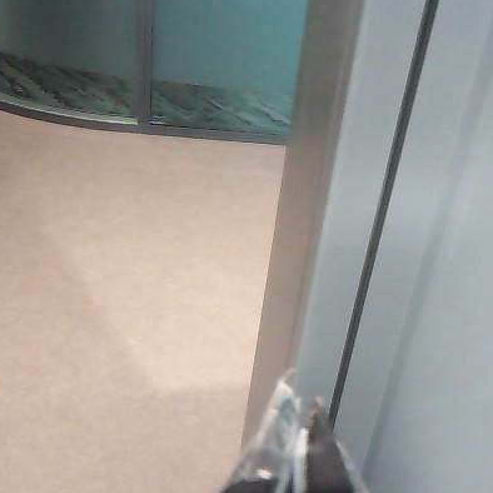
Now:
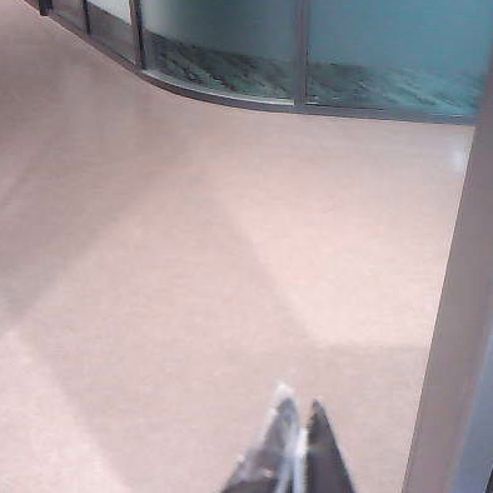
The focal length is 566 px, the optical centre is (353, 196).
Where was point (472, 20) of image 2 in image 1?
hidden
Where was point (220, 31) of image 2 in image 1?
[52, 43]
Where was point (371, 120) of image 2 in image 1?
[222, 141]
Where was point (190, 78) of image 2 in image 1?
[17, 91]
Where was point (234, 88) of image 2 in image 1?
[69, 103]
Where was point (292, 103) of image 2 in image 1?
[135, 122]
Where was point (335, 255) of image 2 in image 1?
[180, 292]
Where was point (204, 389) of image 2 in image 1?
[26, 457]
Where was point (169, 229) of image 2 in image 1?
out of view
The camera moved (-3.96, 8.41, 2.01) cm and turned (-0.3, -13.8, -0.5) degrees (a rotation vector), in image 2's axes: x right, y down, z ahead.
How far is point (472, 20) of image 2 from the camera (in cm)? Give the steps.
Match in image 1: hidden, so can't triangulate
Estimated depth: about 243.1 cm
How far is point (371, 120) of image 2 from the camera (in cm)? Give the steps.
Match in image 1: (222, 141)
Lens distortion: small
Corrected for the turn = (222, 141) rotated by (0.3, 13.8, 0.5) degrees = (361, 139)
Shift in y = 139 - 120 = 19 px
Pixels from centre = 139 - 196 = -57 px
Depth = (focal length * move down - pixels from centre * move ahead) / shift = (566 * 8.41 - (-57) * 2.01) / 19 = (4760.06 - (-114.57)) / 19 = 4874.63 / 19 = 256.6 cm
